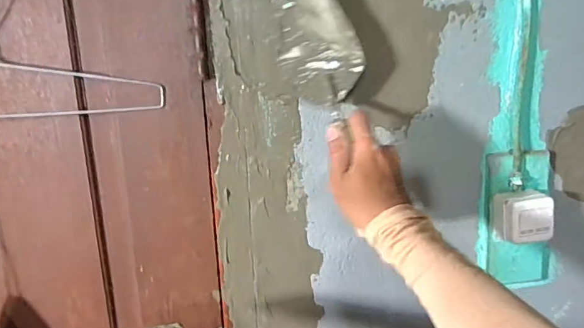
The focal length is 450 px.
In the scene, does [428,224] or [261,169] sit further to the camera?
[261,169]

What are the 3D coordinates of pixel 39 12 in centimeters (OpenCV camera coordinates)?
(-28.7, -17.2, 51.5)

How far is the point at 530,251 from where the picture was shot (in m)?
0.617

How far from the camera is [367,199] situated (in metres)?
0.441

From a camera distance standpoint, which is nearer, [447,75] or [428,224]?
[428,224]

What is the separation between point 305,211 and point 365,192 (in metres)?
0.164

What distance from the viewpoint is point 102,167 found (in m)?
0.565

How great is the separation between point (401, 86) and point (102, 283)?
1.510 feet

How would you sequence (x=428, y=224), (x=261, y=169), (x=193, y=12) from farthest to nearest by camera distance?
(x=261, y=169) → (x=193, y=12) → (x=428, y=224)

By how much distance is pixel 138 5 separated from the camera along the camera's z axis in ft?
1.706

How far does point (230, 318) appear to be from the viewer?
0.611 metres

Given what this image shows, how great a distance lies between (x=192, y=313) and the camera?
0.603m

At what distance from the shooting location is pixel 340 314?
24.70 inches

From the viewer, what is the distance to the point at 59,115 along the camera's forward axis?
1.788 feet

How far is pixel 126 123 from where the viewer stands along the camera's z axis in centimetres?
55.0

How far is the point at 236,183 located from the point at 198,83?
0.434ft

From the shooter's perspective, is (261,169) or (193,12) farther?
(261,169)

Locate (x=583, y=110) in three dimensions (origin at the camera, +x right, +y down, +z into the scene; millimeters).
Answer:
(377, -70, 591)

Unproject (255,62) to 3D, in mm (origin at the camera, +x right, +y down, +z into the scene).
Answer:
(-43, -122, 545)

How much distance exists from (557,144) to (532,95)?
0.256ft

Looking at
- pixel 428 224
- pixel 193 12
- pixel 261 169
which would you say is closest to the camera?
pixel 428 224

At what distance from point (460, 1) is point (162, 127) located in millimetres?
390

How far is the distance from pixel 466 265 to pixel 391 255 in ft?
0.214
